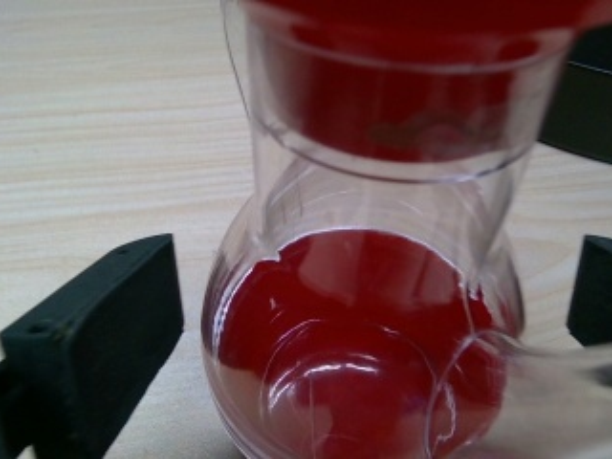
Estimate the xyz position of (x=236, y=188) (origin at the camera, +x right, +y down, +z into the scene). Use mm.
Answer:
(-30, -18, 187)

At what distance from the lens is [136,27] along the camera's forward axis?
310mm

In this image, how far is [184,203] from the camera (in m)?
0.18

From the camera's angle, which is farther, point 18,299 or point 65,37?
point 65,37

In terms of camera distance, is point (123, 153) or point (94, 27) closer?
point (123, 153)

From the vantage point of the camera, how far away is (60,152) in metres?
0.21

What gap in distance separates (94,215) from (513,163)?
19.1 cm

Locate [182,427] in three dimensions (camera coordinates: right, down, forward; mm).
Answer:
(-34, 56, 120)

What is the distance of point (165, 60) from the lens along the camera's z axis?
0.898 ft

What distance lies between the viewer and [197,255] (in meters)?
0.16

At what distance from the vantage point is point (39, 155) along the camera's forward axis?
0.675ft

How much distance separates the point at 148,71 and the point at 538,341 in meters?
0.26

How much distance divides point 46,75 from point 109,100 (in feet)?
0.18

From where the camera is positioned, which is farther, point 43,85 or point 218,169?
point 43,85

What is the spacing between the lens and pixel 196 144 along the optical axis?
0.21 meters

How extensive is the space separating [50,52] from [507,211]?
296mm

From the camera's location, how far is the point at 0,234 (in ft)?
0.56
